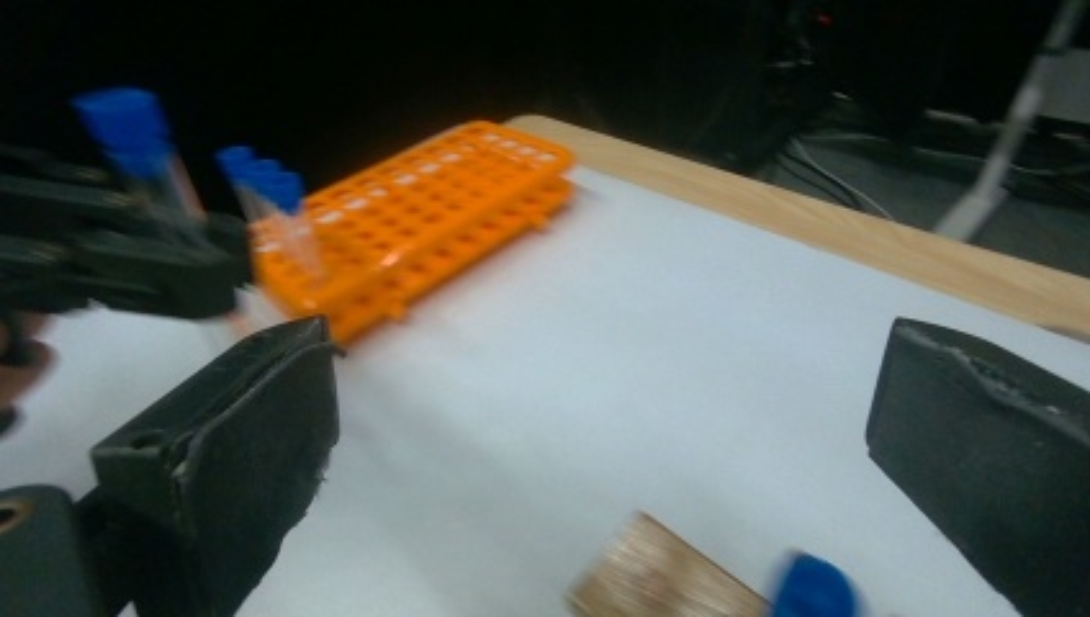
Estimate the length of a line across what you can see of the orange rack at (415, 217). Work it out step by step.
Real size: about 23.9 cm
Opposite edges: (273, 298), (565, 152)
Size in the image = sqrt((565 - 273)^2 + (298 - 152)^2) = 326 px
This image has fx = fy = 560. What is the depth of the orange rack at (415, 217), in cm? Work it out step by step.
Depth = focal length * real size / size in the image = 560 * 23.9 / 326 = 41.1 cm
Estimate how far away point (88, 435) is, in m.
0.327
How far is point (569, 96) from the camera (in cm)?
162.1
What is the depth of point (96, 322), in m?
0.412
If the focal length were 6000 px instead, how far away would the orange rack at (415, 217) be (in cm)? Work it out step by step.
Depth = focal length * real size / size in the image = 6000 * 23.9 / 326 = 439.9 cm
